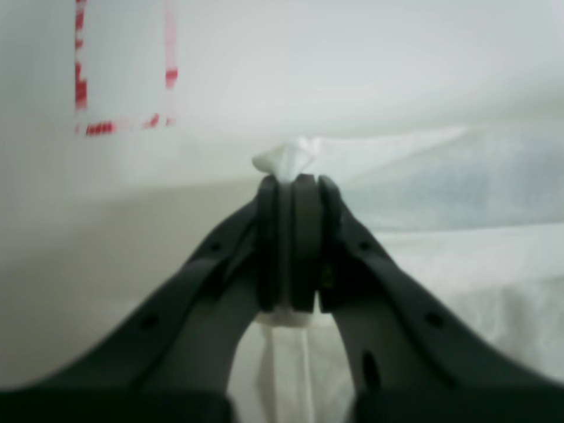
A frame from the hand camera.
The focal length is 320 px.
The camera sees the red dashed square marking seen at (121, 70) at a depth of 26.3 cm.
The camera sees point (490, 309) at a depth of 15.9 cm.
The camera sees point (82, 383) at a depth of 5.0 cm.
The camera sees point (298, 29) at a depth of 23.3 cm.
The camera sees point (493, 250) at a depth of 16.6 cm.
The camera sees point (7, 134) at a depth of 27.9 cm.
